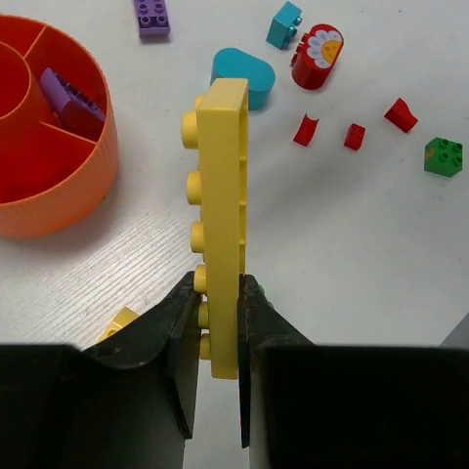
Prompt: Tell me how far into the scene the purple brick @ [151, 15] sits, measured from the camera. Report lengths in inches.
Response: Approximately 15.2 in.

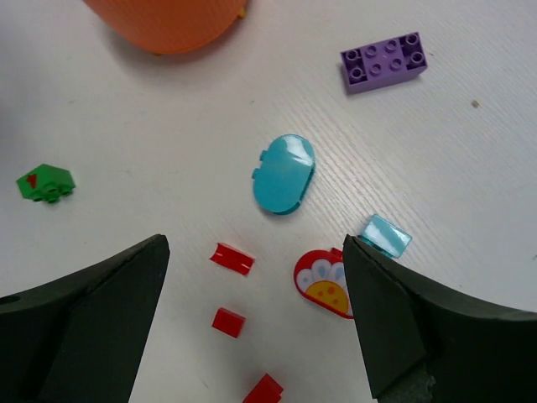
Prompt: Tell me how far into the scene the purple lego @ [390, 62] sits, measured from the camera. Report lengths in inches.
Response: Approximately 10.2 in.

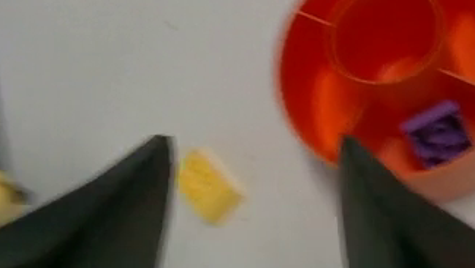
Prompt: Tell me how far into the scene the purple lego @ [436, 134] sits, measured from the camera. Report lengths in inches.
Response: Approximately 12.6 in.

